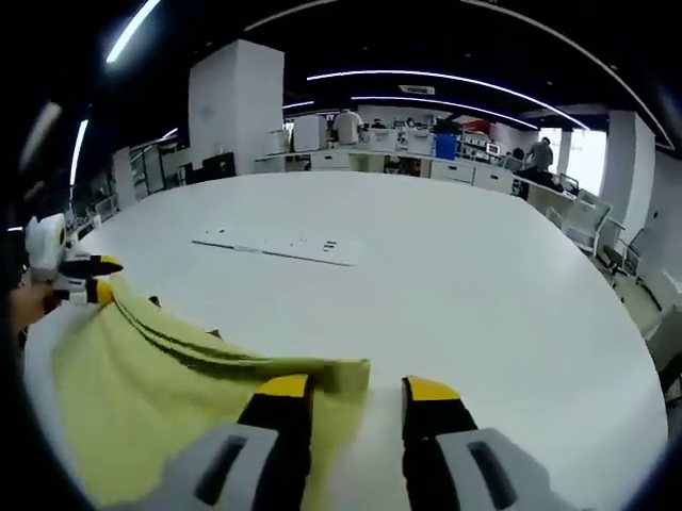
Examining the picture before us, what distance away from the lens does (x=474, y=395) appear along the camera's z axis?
11.3 cm

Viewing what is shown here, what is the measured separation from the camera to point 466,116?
4.468 m

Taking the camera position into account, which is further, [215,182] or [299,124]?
[299,124]

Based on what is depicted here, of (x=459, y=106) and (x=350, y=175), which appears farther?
(x=459, y=106)

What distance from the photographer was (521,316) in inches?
6.58

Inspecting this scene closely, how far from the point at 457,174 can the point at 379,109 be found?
17.017 ft

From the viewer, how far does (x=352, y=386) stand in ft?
0.383

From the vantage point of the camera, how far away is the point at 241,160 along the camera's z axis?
216.3cm

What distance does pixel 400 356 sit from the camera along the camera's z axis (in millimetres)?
145

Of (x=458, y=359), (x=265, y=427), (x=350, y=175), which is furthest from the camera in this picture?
(x=350, y=175)

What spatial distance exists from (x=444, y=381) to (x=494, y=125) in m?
6.427

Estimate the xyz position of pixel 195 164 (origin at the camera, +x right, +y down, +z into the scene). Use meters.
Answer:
(-2.178, -1.499, 2.253)

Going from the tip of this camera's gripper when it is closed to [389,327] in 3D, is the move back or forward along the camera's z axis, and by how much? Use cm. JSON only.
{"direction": "forward", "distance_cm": 4.0}

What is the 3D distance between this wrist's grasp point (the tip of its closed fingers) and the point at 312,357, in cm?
4.3

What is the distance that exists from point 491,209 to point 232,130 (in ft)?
8.988

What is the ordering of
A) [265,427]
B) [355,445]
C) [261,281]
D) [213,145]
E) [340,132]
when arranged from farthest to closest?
[340,132], [213,145], [261,281], [355,445], [265,427]

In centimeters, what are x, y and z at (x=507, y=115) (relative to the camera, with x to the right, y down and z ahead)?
(420.6, -431.3, 388.1)

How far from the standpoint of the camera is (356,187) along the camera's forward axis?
21.66 inches

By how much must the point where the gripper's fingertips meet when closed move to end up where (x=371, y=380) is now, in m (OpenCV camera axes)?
(0.000, 0.013, 0.002)

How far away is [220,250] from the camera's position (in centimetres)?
27.8

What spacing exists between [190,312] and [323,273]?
145mm

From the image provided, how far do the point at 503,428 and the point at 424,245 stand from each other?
0.770ft

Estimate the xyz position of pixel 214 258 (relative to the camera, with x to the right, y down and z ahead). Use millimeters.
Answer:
(-188, -20, 262)

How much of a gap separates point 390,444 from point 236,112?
293.5 centimetres

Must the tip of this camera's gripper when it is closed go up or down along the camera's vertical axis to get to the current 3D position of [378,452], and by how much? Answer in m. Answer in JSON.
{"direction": "down", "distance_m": 0.040}

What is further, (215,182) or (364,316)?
(215,182)

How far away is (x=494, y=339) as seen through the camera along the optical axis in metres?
0.150
